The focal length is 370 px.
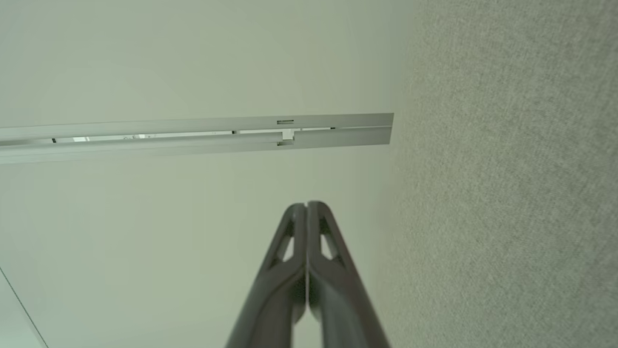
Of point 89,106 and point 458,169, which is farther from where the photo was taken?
point 89,106

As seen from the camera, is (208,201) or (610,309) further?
(208,201)

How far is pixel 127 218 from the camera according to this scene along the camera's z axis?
858 mm

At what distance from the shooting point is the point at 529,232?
19.3cm

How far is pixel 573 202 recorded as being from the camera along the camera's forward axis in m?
0.17

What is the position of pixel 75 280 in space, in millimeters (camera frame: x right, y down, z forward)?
(-630, 289, 945)

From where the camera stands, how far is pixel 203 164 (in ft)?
2.67

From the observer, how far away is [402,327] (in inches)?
15.59

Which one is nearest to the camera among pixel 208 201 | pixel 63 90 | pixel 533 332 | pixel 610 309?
pixel 610 309

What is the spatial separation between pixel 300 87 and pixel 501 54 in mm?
551

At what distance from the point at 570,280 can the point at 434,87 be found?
18.8 centimetres

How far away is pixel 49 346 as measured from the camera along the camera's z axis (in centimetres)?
106.9

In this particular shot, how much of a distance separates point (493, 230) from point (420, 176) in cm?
12.3

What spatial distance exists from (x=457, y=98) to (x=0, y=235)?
106.1 cm

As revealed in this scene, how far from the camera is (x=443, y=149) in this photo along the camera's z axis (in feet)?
0.96

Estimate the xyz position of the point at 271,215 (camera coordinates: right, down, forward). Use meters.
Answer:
(-0.090, 0.102, 0.882)

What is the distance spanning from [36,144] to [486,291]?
0.88m

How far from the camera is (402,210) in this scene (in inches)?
15.34

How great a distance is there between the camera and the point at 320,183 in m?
0.86

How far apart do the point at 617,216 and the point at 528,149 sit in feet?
0.19

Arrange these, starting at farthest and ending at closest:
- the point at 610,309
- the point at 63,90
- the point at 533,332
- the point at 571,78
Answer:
the point at 63,90
the point at 533,332
the point at 571,78
the point at 610,309

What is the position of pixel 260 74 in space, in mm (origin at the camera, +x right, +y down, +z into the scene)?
(-96, -196, 724)

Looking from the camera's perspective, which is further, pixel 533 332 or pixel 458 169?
pixel 458 169
